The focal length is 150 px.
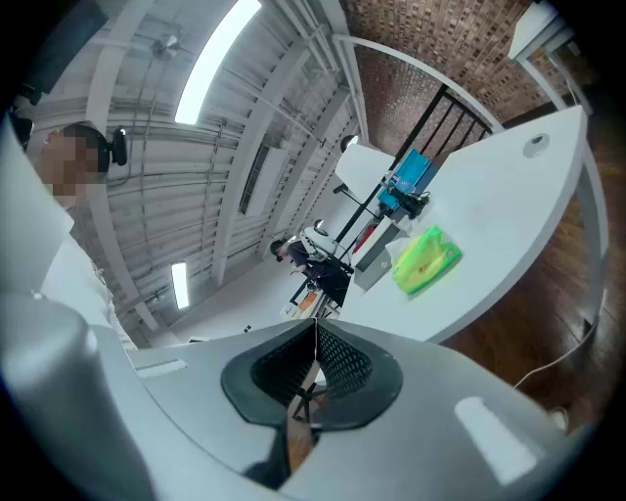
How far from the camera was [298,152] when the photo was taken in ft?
10.989

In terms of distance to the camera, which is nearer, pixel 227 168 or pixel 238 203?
pixel 227 168

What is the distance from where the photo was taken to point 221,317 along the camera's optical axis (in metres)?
3.052

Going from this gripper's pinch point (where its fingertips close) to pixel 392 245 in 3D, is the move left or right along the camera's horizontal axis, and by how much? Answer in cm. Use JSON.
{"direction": "right", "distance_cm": 18.4}

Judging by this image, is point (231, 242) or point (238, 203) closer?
point (238, 203)

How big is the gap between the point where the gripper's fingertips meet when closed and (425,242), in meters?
0.251

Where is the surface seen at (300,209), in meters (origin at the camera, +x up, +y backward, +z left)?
(1.214, -4.888, 0.461)

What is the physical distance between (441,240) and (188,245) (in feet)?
10.686

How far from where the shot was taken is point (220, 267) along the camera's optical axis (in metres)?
3.122

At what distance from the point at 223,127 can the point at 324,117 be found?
2.559 metres

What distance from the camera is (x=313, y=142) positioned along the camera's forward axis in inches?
126.25

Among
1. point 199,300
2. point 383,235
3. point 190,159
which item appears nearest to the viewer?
point 383,235

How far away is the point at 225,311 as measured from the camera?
3206mm

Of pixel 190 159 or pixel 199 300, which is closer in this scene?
pixel 190 159

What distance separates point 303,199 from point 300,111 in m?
2.706

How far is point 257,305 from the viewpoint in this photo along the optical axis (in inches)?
144.83

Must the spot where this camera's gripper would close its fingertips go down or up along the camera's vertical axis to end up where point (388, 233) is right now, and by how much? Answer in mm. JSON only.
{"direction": "up", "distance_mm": 100}

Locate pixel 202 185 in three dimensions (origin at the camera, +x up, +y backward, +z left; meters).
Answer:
(0.939, -1.879, 1.734)

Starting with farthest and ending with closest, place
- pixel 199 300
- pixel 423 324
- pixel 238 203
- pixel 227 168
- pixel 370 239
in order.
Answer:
pixel 199 300
pixel 238 203
pixel 227 168
pixel 370 239
pixel 423 324

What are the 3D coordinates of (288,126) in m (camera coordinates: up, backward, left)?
(2.314, -2.385, 0.512)

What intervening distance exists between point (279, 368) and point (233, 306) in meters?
4.191

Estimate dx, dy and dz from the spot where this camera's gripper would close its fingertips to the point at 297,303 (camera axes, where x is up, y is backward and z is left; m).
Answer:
(-1.190, -2.907, 0.347)

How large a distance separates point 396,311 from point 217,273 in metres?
3.953

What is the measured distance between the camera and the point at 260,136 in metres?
1.837

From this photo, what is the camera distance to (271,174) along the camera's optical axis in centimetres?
265.7

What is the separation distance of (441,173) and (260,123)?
2284 millimetres

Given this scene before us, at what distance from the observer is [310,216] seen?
4.987m
